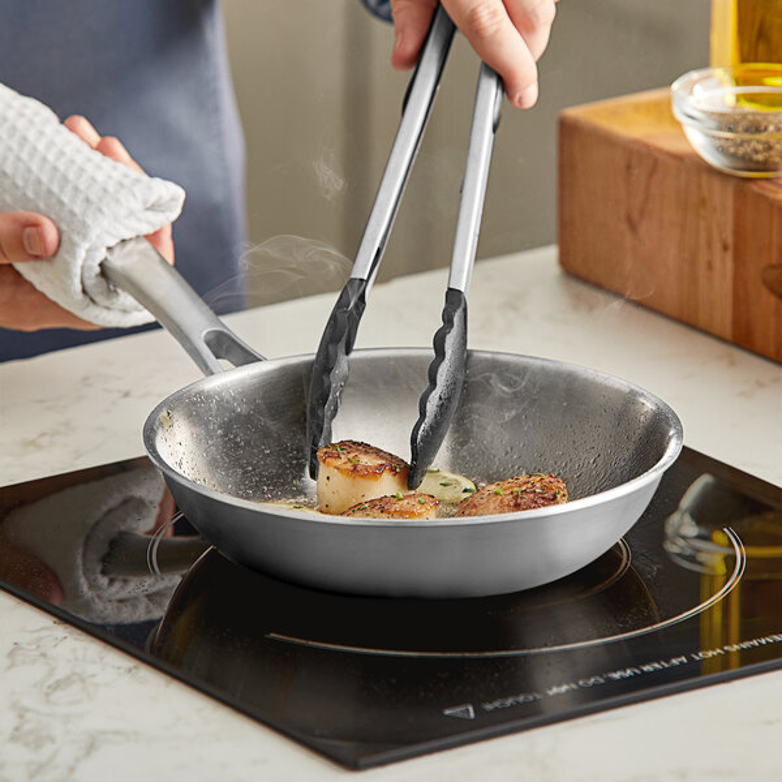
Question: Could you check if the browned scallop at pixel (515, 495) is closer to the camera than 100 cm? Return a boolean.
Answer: True

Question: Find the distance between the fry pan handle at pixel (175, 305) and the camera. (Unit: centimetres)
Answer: I'd estimate 84.6 cm.

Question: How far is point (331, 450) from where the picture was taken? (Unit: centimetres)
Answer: The camera is 79.0 cm from point (331, 450).

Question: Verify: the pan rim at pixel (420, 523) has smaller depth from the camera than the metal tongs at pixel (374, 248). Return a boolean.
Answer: True

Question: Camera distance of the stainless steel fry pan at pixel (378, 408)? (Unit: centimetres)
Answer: 86.1 cm, roughly.

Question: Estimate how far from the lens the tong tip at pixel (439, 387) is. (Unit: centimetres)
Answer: It's about 78.4 cm away.

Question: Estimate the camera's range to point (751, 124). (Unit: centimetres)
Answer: About 98.3 cm.

